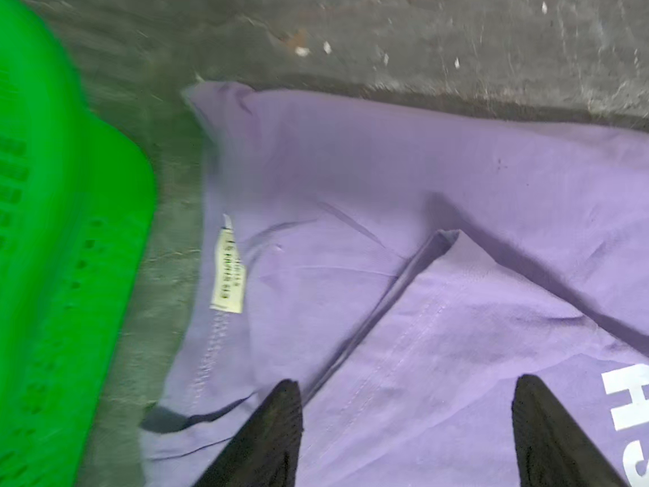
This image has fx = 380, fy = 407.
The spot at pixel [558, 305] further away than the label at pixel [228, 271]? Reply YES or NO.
NO.
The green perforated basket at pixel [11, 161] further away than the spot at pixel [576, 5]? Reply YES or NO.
YES.
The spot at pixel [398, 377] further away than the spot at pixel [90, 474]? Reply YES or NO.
NO.
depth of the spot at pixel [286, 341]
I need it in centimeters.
21.3
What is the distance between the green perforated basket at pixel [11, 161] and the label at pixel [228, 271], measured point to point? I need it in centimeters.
12.5
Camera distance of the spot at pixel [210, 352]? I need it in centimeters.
22.2
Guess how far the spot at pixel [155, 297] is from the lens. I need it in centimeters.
22.8
